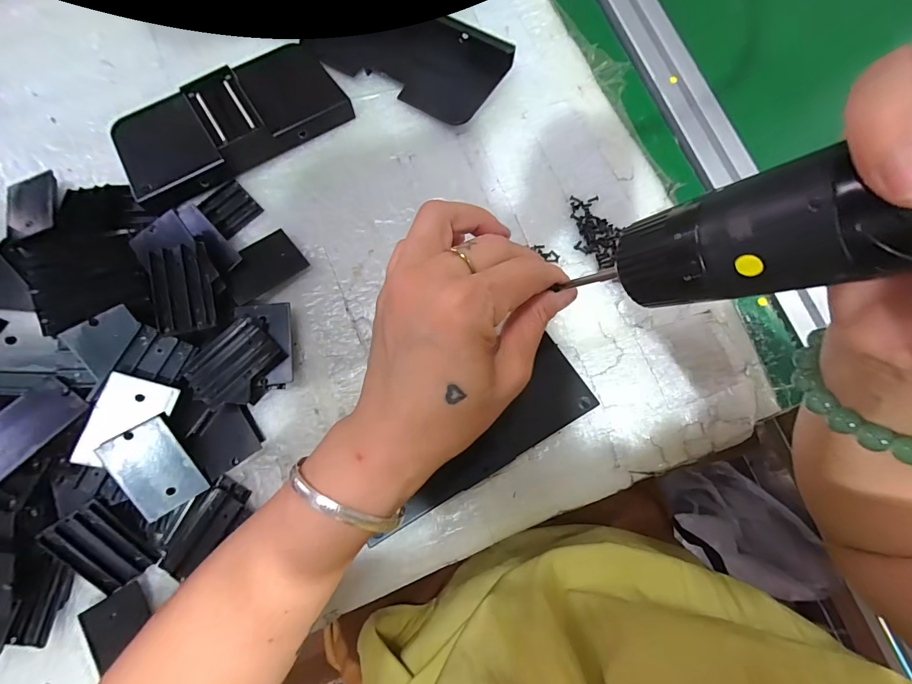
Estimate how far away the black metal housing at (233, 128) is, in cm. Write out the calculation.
Opposite edges: (125, 174), (329, 74)
Physical size ~ 17.0 cm
Size in the image = sqrt((329 - 125)**2 + (174 - 74)**2) = 227 px
Focal length ~ 400 px
Distance = focal length * physical size / size in the image = 400 * 17.0 / 227 = 30.0 cm
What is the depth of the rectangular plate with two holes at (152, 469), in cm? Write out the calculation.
Opposite edges: (125, 431), (179, 507)
Physical size ~ 5.7 cm
Size in the image = sqrt((179 - 125)**2 + (507 - 431)**2) = 93 px
Distance = focal length * physical size / size in the image = 400 * 5.7 / 93 = 24.5 cm
